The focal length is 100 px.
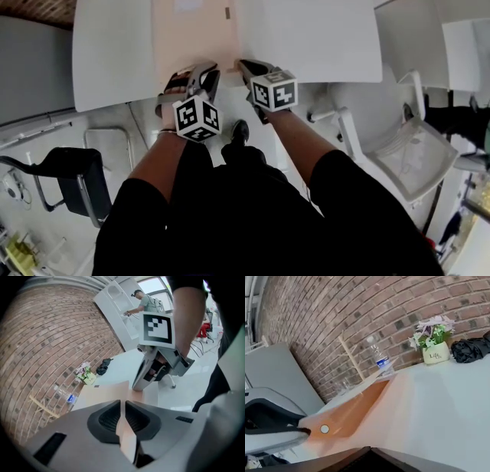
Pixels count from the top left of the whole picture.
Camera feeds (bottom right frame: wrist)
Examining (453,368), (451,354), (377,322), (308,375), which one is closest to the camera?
(453,368)

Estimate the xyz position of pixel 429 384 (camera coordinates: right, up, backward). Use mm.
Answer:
(197, -27, -288)

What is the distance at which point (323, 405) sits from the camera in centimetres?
100.7

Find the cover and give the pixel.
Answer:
(356, 410)

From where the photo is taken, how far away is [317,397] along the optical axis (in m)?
0.998

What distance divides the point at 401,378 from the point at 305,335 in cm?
90.9

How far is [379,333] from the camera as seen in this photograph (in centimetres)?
58.3

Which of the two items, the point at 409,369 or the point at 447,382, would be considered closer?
the point at 447,382

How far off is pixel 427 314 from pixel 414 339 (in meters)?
0.160

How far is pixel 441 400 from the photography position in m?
0.201

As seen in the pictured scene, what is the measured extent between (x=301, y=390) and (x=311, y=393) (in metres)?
0.115

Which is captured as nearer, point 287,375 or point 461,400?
point 461,400

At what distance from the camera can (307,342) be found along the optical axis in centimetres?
86.5

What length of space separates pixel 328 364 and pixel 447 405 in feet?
2.822

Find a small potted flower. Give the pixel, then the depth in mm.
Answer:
(436, 343), 380 mm

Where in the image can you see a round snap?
(324,429)

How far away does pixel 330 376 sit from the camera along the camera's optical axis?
0.907m

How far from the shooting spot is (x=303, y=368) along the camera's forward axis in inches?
41.42

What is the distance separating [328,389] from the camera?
3.296 feet

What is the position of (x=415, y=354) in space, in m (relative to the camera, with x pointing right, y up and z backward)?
(0.264, 0.119, -0.536)
